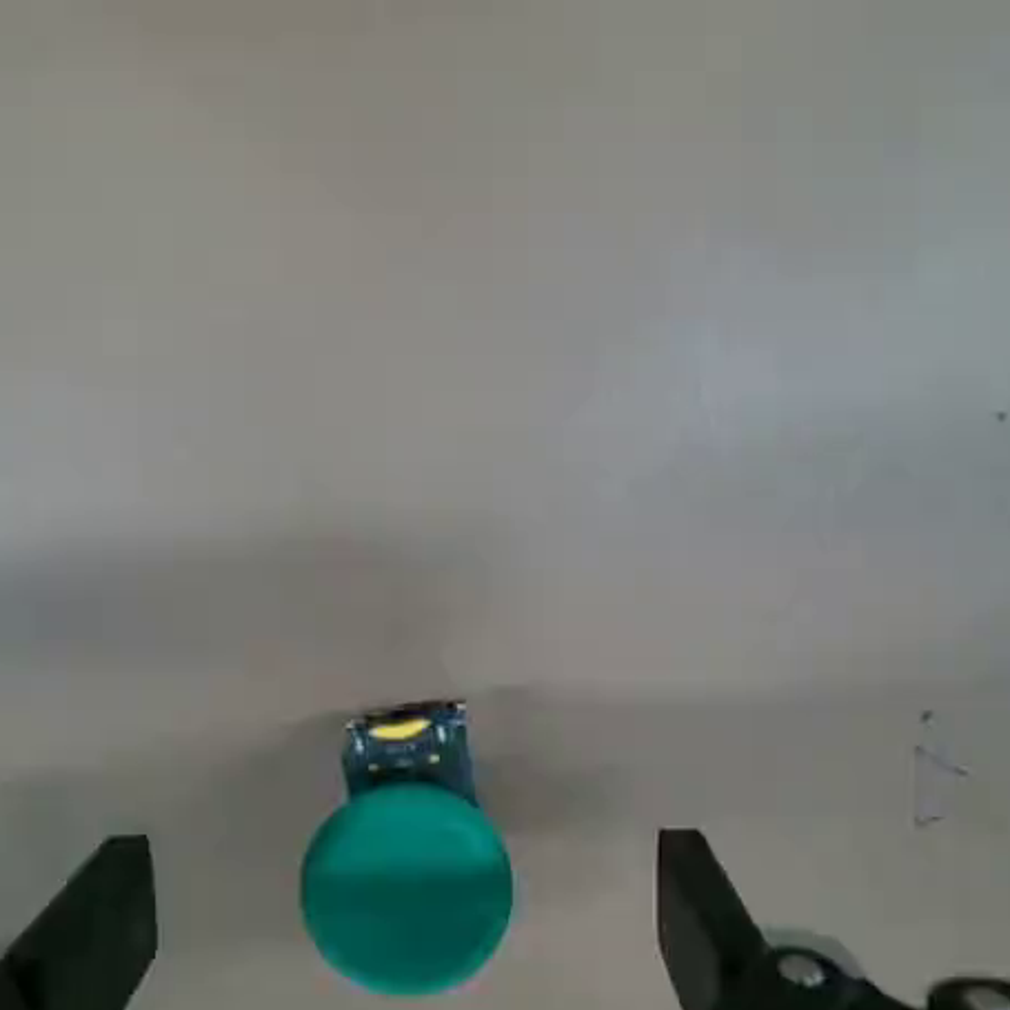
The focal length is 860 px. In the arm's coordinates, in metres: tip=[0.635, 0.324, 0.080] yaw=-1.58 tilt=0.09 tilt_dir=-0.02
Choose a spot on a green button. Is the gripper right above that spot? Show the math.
Green button: pixel (407, 880)
Where the gripper would land: (413, 833)
Offset right in the image ≈ -0.001 m
Offset up in the image ≈ -0.009 m
Image right, in the arm's axes = (cos(yaw), sin(yaw)) = (cos(-1.58), sin(-1.58)) = (-0.009, -1.000)
Image up, in the arm's axes = (-sin(yaw), cos(yaw)) = (1.000, -0.009)
Move = offset right × image right + offset up × image up = -0.001 × (-0.009, -1.000) + (-0.009) × (1.000, -0.009) = (-0.009, 0.001) m
Target = tip + move = (0.635, 0.324) + (-0.009, 0.001) = (0.626, 0.325) m
Distance to move = √((-0.009)² + 0.001²) = 0.009 m
Lined up (within 0.02 m)? 0.009 < 0.02, so yes
